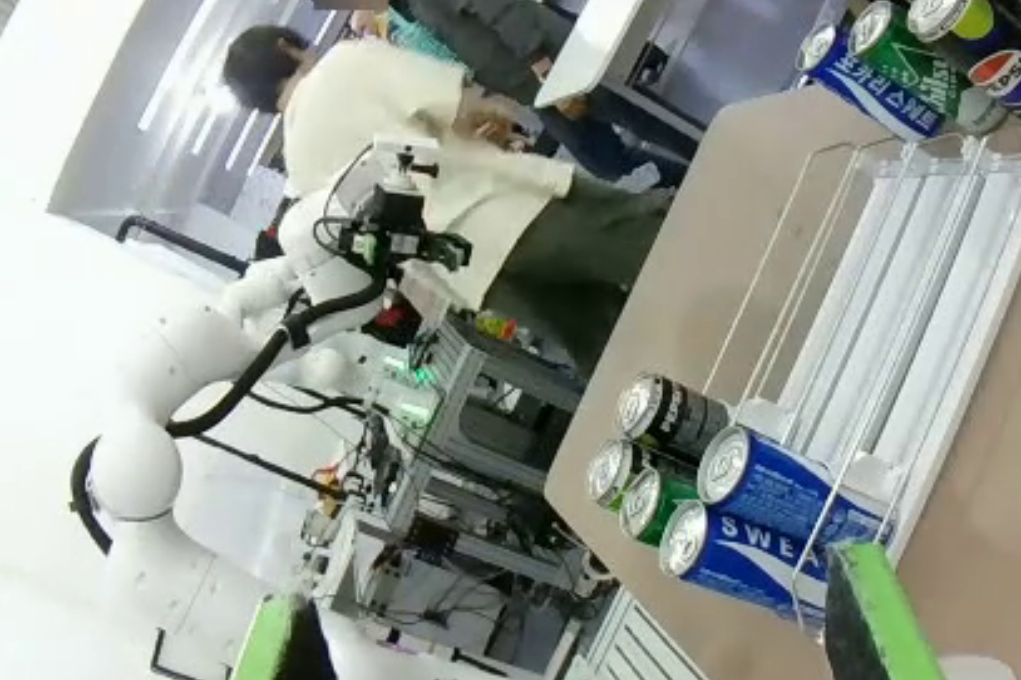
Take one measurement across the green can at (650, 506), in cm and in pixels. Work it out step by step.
Real span: about 5.5 cm
Opposite edges: (628, 535), (676, 474)
Span in pixels = sqrt((676 - 628)^2 + (535 - 474)^2) = 78 px
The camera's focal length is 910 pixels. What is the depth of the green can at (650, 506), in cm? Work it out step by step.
Distance from the camera = focal length * real span / span in pixels = 910 * 5.5 / 78 = 64.2 cm
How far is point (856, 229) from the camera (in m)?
0.79
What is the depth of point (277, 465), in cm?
343.9
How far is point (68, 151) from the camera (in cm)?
386.3
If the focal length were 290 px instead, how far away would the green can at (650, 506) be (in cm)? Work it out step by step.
Distance from the camera = focal length * real span / span in pixels = 290 * 5.5 / 78 = 20.4 cm
